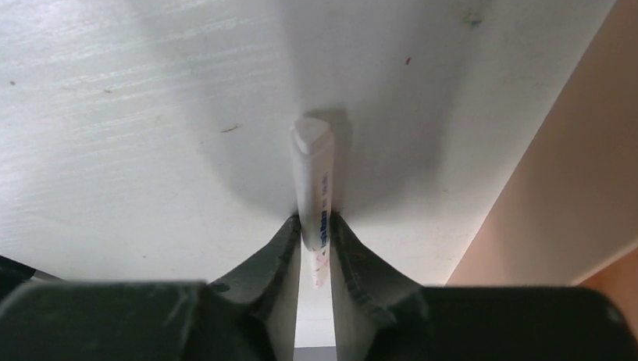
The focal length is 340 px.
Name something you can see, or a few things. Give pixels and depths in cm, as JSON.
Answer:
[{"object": "white marker", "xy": [310, 166], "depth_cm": 10.8}, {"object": "desk", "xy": [127, 108], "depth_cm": 9.7}]

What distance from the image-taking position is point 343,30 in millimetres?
77

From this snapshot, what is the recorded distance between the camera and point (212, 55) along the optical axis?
0.272ft

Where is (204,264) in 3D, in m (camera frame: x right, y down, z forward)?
(-0.067, 0.049, 0.196)

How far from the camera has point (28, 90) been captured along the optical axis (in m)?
0.091

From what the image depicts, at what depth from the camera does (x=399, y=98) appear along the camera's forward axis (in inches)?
3.70

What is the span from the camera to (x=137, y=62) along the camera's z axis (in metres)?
0.085

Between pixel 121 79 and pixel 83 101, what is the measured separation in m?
0.016

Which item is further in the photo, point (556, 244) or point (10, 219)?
point (10, 219)

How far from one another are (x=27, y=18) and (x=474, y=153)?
12.7 cm

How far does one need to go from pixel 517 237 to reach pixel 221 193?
112 millimetres

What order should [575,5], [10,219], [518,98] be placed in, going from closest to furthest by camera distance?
[575,5], [518,98], [10,219]

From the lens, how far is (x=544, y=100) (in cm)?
9.4

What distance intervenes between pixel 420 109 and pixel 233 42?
0.178 ft

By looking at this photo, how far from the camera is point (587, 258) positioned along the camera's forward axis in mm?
85

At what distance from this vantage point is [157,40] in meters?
0.079

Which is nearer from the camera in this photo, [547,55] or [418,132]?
[547,55]

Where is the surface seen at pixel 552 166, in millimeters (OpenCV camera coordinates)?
(68, -4, 97)
